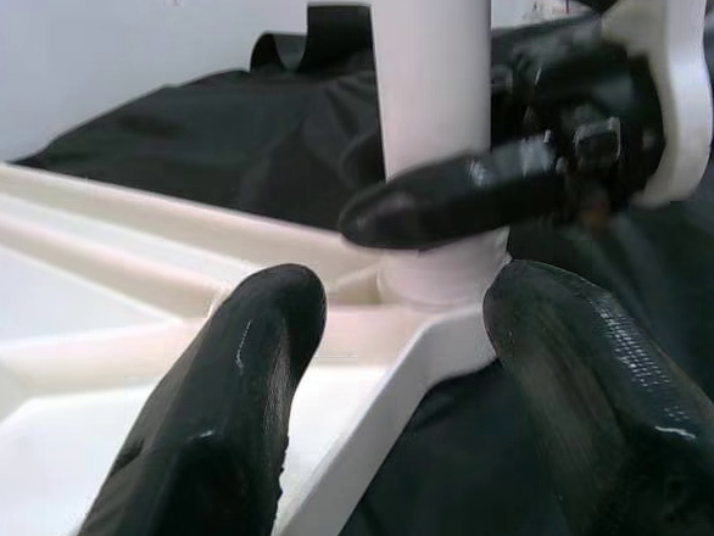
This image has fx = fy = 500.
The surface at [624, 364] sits 0.063 meters from the camera.
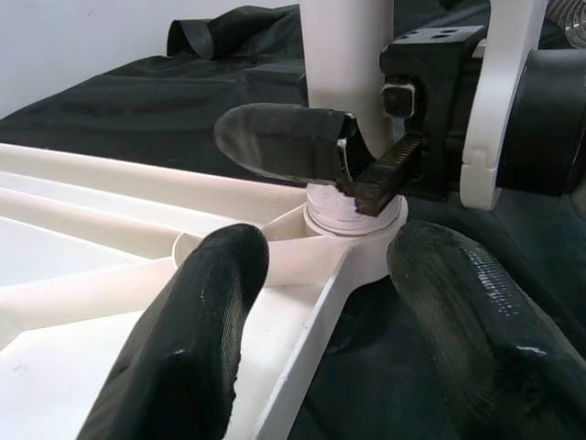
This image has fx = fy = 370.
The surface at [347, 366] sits 0.165 meters from the camera.
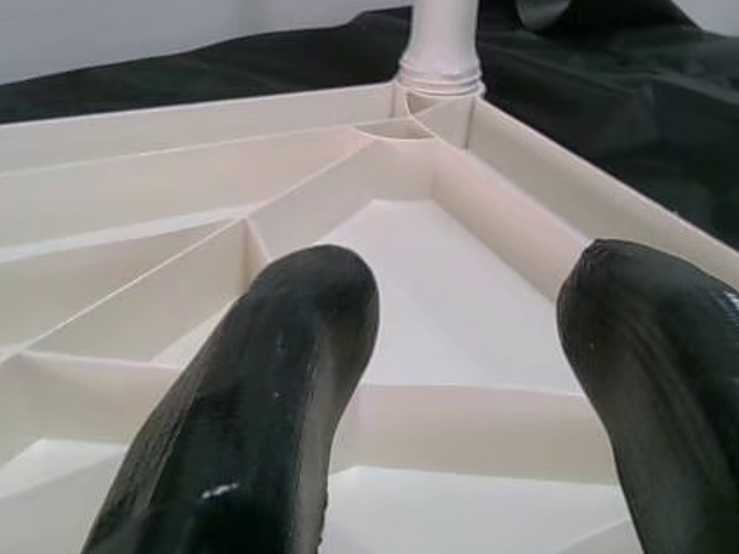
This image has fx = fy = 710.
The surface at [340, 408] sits 0.087 meters from the camera.
